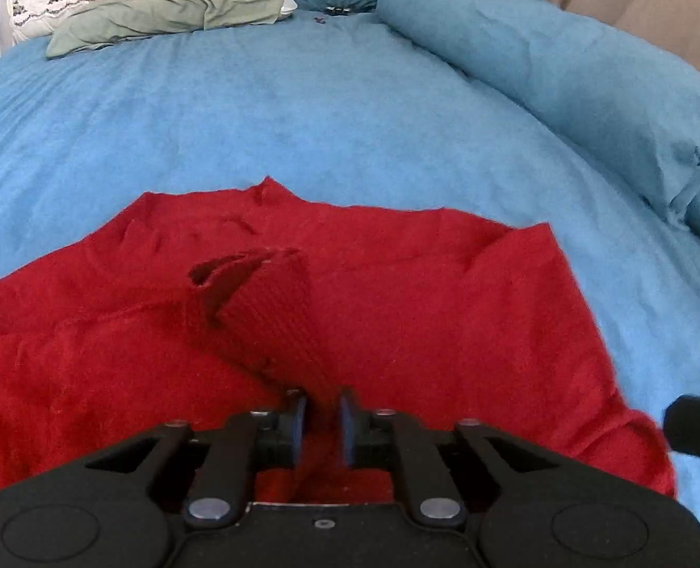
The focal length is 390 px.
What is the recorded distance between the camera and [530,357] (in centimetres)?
19.1

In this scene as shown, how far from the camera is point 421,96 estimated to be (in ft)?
1.487

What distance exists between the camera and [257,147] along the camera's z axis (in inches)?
12.65

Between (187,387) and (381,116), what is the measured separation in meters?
0.347

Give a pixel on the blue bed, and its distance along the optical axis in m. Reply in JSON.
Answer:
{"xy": [276, 118], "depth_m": 0.368}

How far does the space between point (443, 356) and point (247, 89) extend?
1.336 feet

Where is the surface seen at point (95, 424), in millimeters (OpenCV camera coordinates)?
(-107, 58, 131)

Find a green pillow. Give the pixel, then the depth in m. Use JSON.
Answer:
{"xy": [171, 13], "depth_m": 0.686}

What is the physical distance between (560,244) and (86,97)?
23.52 inches

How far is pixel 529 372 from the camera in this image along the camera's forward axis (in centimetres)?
18.4

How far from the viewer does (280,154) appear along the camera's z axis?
0.315m

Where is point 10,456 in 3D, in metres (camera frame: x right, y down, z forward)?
(-0.151, 0.075, 0.110)

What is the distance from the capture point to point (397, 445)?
3.36 inches

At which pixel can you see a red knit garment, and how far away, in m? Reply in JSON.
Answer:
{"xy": [408, 311], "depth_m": 0.202}

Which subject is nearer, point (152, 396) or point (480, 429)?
point (480, 429)

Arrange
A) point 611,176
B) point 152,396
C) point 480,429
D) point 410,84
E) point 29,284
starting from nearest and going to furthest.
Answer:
point 480,429, point 152,396, point 29,284, point 611,176, point 410,84

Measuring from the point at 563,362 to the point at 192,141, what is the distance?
13.48 inches

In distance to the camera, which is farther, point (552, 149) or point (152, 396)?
point (552, 149)

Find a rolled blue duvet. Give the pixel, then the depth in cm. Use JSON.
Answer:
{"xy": [564, 76], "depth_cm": 38.9}

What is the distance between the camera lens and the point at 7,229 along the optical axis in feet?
0.713

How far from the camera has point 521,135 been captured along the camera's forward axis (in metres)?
0.400
